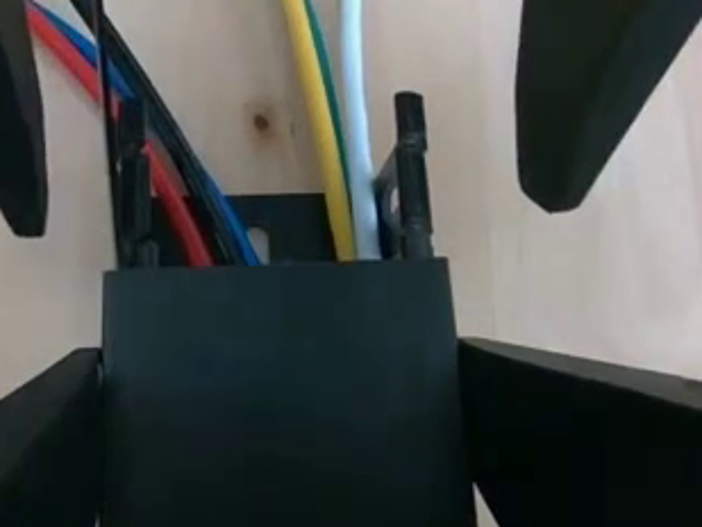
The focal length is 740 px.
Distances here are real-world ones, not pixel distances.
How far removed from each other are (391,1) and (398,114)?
0.040 metres

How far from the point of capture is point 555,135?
0.366 feet

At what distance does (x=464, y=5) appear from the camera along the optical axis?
178 mm

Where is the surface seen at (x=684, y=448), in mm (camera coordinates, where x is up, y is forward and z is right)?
(-16, 72, 29)

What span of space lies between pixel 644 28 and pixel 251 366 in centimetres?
6.5

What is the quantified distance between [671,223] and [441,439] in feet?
0.313

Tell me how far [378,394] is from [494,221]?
75mm

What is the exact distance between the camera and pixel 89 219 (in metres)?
0.154

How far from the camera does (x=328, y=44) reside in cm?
17.2

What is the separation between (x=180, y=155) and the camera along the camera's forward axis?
0.506 ft

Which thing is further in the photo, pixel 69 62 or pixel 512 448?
pixel 69 62

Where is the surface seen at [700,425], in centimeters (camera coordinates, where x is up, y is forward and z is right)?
(-1.4, 7.0, 2.9)

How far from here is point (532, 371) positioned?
0.298 feet

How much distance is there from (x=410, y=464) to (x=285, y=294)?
0.090 ft

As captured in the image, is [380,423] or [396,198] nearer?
[380,423]

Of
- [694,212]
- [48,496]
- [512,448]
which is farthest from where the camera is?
[694,212]

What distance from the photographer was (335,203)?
0.516 feet

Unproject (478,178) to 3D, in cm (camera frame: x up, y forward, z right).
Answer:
(1.9, 16.9, 2.7)

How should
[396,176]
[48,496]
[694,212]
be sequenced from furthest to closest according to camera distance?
[694,212] > [396,176] > [48,496]

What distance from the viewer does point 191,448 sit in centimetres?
9.6

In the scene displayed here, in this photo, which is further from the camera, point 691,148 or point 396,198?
point 691,148

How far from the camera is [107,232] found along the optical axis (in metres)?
0.154

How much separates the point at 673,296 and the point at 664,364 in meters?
0.015
